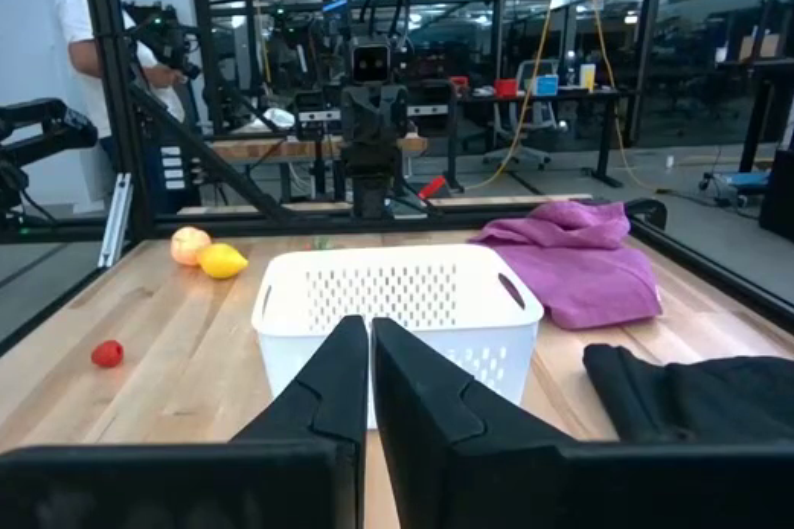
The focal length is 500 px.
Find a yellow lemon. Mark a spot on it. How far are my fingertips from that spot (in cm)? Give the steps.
Where the fingertips would meet: pixel (381, 338), depth ≈ 10.9 cm
Yellow lemon: pixel (221, 261), depth ≈ 60.9 cm
Forward = object depth - fingertip depth = 60.9 - 10.9 = 50.0 cm
Right of the fingertips ≈ -14.7 cm
Down from the fingertips ≈ -0.9 cm
Total distance = sqrt(forward^2 + right^2 + down^2) = sqrt(50.0^2 + (-14.7)^2 + (-0.9)^2) = 52.1 cm
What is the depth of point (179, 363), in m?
0.444
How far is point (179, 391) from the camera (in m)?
0.405
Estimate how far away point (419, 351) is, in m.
0.087
